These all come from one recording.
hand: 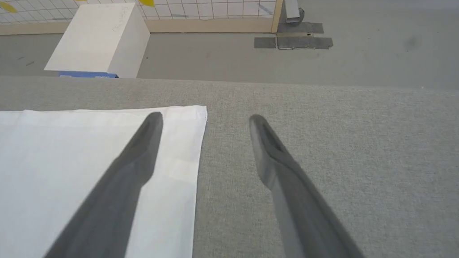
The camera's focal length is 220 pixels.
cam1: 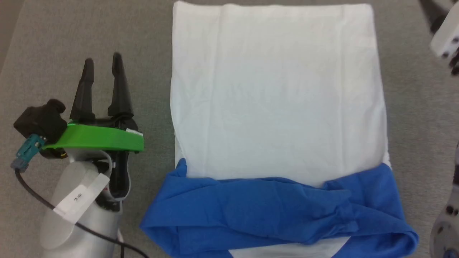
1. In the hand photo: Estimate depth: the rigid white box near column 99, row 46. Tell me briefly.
Roughly 0.653 metres from the viewpoint.
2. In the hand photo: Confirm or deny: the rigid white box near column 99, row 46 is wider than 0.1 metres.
yes
